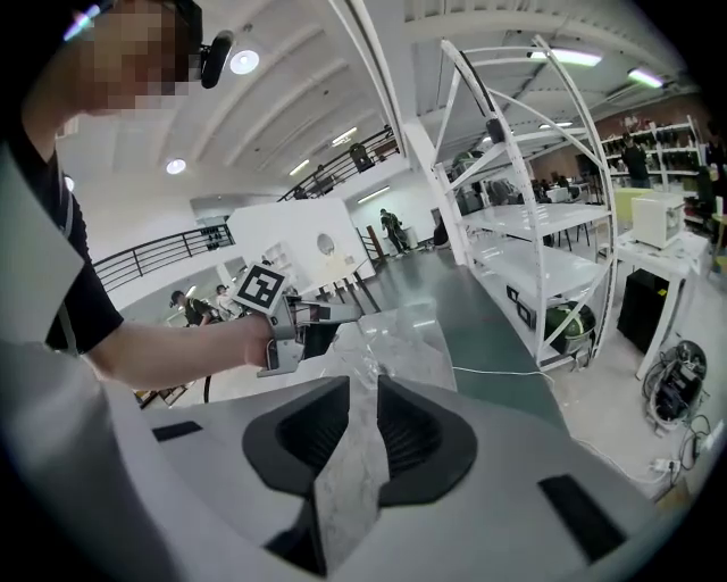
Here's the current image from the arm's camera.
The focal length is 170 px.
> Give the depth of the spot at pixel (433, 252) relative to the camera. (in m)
Estimated at 3.957 m.
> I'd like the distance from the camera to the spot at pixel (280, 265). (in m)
About 4.379 m.
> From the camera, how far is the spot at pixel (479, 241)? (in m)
Somewhere near 2.018 m.
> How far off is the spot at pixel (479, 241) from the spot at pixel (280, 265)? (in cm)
Looks like 453.6 cm.
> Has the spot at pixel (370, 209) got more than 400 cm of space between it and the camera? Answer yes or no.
yes
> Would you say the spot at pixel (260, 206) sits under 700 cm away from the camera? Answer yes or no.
yes
